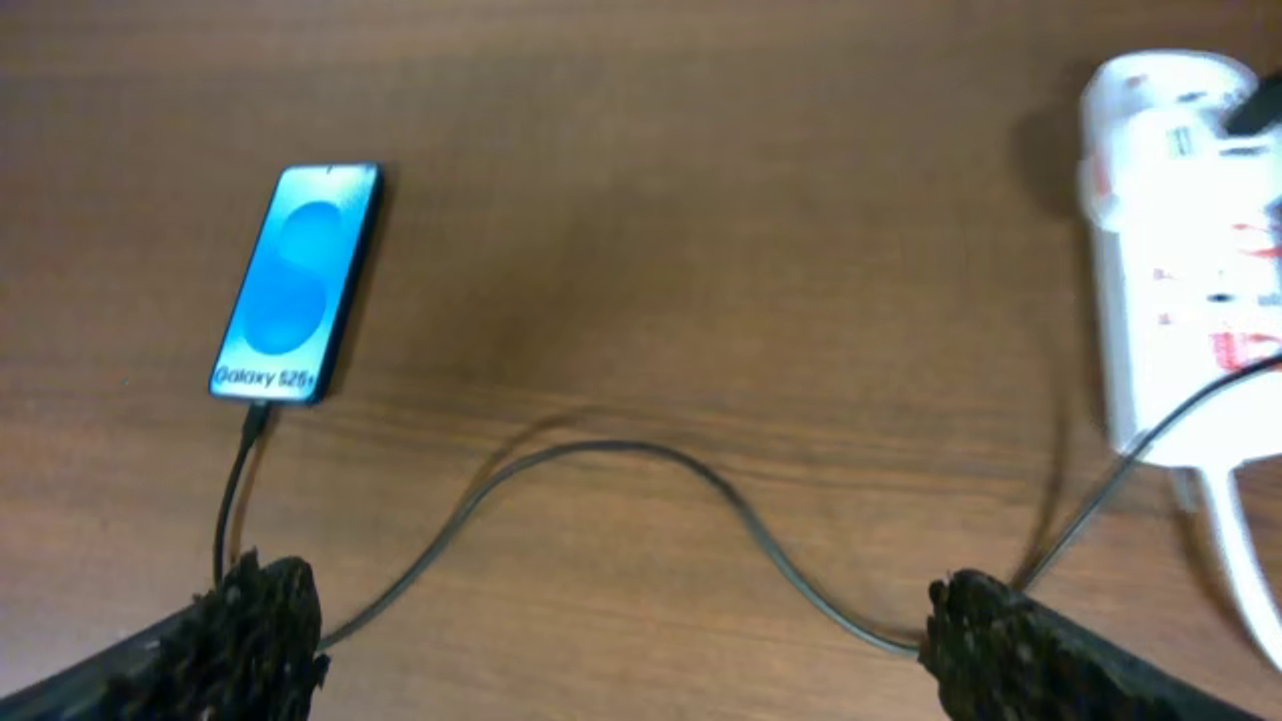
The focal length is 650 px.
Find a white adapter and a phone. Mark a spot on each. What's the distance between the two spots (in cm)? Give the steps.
White adapter: at (1182, 183), depth ≈ 27.3 cm
Phone: at (273, 367), depth ≈ 37.6 cm
Gap in the image plane ≈ 44.9 cm
Depth gap = 37.6 - 27.3 = 10.3 cm
Distance = √(gap in the image plane² + depth gap²) = √(44.9² + 10.3²) = 46.1 cm
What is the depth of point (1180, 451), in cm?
26.9
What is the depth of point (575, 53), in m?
0.43
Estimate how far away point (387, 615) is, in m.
0.32
